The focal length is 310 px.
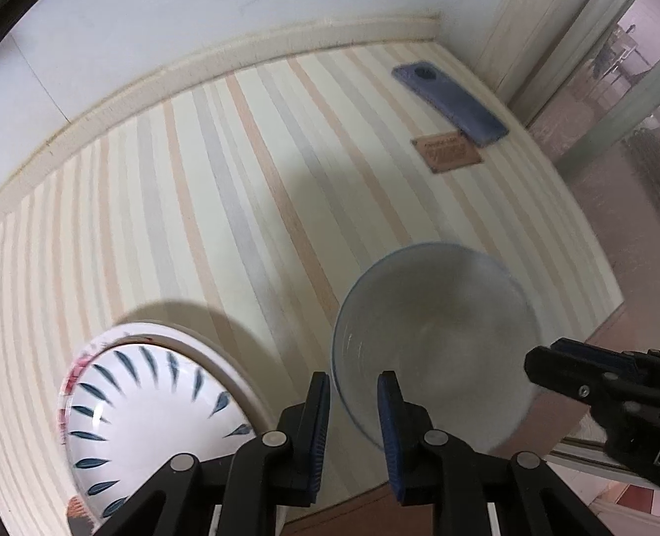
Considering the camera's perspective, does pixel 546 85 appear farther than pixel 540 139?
No

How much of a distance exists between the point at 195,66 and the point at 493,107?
0.379 meters

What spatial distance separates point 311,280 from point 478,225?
0.166 m

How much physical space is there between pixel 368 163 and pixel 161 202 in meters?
0.202

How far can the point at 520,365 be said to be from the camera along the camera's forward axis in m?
0.136

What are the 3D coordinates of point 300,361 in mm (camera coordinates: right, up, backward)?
(-23, -71, -223)

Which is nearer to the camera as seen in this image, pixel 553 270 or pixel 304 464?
pixel 304 464

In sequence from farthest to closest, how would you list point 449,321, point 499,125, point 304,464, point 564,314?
1. point 499,125
2. point 564,314
3. point 449,321
4. point 304,464

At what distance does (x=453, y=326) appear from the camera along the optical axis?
6.44 inches

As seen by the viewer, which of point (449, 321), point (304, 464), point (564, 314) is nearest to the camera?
point (304, 464)

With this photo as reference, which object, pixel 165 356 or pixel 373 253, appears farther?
pixel 373 253

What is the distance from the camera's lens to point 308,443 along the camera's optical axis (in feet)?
0.244

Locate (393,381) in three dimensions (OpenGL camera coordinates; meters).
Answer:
(0.023, -0.041, -0.103)

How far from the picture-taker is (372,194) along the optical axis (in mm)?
267

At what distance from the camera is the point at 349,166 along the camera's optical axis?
27.5 cm

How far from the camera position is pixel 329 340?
0.229 metres

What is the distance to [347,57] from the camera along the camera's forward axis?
1.083ft

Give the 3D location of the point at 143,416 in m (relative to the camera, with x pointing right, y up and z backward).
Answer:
(-0.148, -0.110, -0.182)

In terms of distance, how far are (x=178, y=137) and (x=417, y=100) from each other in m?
0.272

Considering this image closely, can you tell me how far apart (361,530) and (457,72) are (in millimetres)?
547

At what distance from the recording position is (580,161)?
340 mm

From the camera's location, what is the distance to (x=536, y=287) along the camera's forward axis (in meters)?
0.249

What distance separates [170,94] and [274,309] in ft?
1.006
